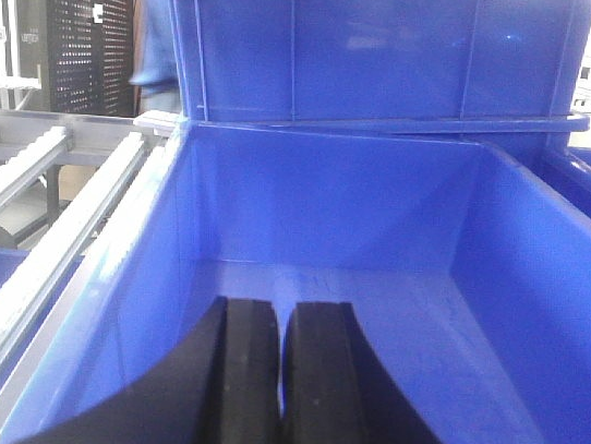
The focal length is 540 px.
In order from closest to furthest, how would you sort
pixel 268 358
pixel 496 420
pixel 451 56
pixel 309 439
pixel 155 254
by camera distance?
pixel 309 439 < pixel 268 358 < pixel 155 254 < pixel 496 420 < pixel 451 56

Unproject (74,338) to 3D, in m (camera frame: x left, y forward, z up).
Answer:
(0.103, 0.248, -0.054)

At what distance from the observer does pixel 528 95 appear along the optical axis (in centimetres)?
61.0

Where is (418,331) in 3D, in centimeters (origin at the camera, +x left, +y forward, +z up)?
(-12.5, 56.1, -11.2)

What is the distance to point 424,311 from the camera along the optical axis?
591 millimetres

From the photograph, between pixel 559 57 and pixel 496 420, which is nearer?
pixel 496 420

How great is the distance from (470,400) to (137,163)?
696mm

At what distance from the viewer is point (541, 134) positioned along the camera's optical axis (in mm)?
626

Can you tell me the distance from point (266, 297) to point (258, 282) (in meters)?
0.044

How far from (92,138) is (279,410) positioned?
1085mm

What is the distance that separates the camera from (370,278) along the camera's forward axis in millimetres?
641

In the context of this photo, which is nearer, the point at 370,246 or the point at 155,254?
the point at 155,254

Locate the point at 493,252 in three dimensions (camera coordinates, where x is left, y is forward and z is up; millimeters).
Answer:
(-201, 560, -31)

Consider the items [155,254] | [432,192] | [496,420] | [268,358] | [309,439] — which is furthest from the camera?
[432,192]

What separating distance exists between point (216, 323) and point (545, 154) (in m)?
0.604

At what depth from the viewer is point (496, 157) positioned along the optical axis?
1.868ft

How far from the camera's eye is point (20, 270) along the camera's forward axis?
0.611m

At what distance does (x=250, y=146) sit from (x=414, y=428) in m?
0.528

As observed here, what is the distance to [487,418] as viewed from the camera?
1.521ft

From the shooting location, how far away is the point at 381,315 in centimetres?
57.9

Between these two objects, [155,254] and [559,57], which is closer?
[155,254]

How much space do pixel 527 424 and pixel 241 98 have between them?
0.415 metres

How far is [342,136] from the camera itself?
59.3 cm
